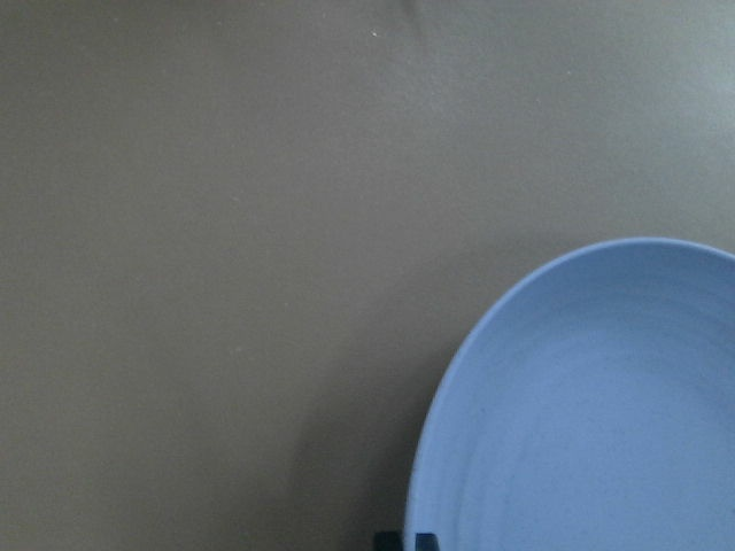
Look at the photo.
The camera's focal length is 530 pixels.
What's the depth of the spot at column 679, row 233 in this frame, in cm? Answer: About 24.2 cm.
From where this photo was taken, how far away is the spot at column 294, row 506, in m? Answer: About 0.165 m.
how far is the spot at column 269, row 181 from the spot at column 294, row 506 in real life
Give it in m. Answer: About 0.110 m.
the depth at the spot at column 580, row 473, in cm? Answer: About 18.8 cm.
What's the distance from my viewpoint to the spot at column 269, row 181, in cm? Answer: About 19.4 cm.
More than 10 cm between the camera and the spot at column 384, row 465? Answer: Yes.
